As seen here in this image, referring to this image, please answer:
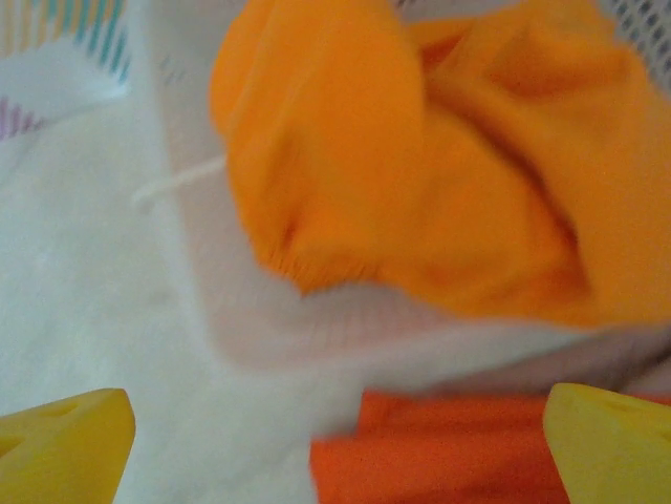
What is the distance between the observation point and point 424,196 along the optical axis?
0.485 feet

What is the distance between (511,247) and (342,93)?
0.269ft

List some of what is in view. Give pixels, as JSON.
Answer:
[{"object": "white cord", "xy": [179, 184]}]

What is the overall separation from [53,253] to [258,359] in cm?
24.3

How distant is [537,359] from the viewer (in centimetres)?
28.7

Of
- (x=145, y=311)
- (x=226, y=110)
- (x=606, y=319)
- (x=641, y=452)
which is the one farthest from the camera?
(x=145, y=311)

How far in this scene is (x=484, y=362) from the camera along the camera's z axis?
0.299m

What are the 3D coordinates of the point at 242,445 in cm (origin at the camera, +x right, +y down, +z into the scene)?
(-6.7, 14.6, 31.2)

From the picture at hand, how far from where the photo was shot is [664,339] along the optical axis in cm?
27.7

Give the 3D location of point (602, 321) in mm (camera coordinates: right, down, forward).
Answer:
(99, 25, 148)

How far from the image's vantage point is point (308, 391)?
12.24 inches

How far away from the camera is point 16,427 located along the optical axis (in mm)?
73

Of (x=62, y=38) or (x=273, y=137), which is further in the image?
(x=62, y=38)

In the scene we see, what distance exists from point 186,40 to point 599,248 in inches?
10.50

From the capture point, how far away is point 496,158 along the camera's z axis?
0.465 feet

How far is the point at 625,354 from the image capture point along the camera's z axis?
0.276m

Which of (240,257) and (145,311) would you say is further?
(145,311)

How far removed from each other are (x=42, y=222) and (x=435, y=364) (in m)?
0.350
